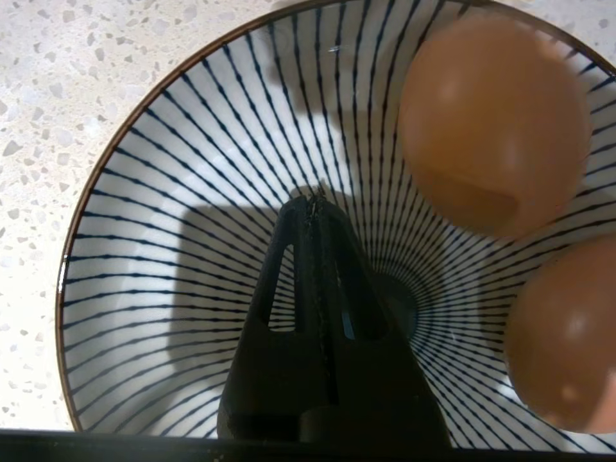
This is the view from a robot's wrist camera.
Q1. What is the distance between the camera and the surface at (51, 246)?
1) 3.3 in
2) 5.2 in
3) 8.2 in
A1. 2)

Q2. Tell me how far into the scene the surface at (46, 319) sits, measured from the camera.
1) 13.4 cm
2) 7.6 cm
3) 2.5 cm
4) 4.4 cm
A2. 1)

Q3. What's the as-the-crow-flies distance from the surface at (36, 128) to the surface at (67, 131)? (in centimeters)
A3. 1.0 cm.

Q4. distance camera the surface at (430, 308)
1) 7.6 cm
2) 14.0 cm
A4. 2)

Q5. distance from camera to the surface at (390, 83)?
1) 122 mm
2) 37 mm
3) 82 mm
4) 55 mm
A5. 1)

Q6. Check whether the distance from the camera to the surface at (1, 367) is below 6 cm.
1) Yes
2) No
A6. 2)

